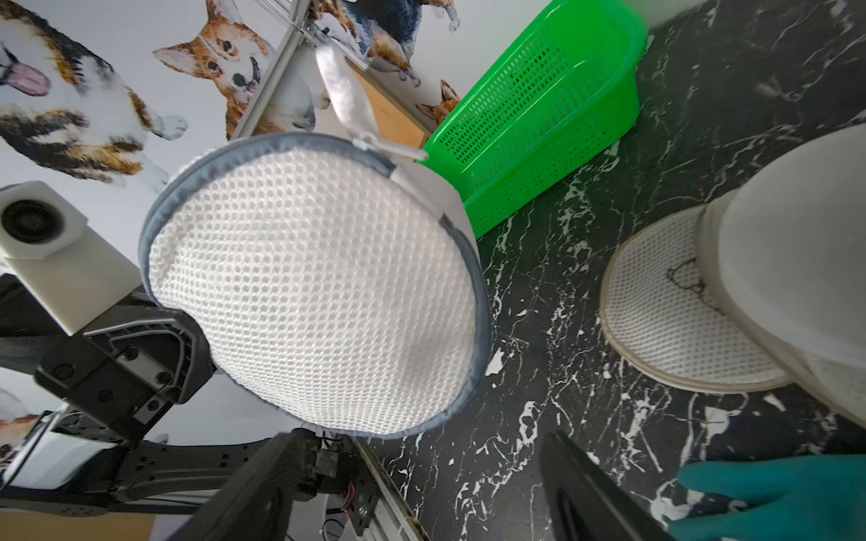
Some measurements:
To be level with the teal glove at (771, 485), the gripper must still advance 5.3 cm.
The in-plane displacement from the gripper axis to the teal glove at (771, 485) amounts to 21.8 cm right and 10.6 cm down.
